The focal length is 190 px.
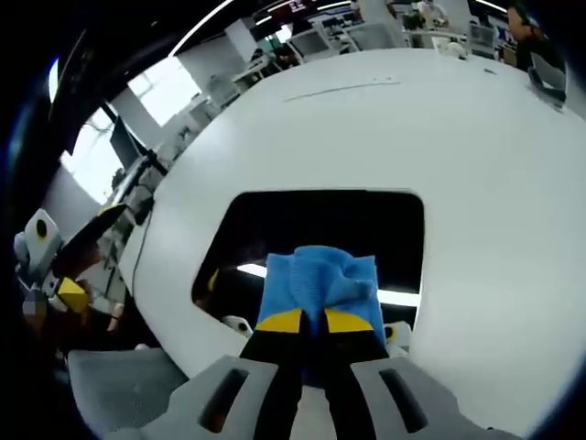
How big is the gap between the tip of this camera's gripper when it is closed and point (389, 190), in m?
0.120

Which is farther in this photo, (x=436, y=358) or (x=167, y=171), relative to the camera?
(x=167, y=171)

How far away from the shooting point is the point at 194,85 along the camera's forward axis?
359.1cm

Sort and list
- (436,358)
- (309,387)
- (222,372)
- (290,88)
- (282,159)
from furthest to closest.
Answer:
(290,88), (282,159), (309,387), (436,358), (222,372)

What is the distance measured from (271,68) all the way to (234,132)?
157.13 inches

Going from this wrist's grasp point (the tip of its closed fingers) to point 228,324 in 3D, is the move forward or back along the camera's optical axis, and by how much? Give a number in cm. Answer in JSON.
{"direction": "forward", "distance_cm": 2.6}

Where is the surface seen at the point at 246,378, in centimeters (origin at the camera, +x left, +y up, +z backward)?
(2.2, -5.9, -5.4)

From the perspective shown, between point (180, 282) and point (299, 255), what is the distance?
0.676ft

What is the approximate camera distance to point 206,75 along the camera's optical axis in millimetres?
3676

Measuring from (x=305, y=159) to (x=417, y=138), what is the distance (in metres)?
0.150

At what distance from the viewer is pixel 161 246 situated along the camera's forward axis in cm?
29.5

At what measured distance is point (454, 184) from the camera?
0.472ft

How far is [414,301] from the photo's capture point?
0.110 meters

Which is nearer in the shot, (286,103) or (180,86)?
(286,103)

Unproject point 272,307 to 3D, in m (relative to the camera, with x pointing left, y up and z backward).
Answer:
(0.023, -0.057, -0.122)

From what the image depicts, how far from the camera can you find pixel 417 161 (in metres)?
0.175

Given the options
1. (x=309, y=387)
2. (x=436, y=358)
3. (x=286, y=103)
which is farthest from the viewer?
(x=286, y=103)

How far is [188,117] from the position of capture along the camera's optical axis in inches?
138.57

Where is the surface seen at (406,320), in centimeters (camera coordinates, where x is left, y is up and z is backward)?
(-6.8, -6.5, -10.6)

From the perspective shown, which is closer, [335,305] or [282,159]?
[335,305]

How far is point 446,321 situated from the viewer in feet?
0.311

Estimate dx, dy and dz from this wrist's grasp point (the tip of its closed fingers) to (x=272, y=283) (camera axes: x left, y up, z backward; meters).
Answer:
(0.035, 0.014, -0.003)

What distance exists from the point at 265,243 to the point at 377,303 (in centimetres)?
12.3

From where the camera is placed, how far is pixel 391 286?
0.402 ft

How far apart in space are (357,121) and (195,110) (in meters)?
4.670

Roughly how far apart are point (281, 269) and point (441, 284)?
0.387ft

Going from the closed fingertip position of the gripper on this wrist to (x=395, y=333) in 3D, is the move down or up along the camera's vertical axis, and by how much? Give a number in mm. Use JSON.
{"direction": "down", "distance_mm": 17}
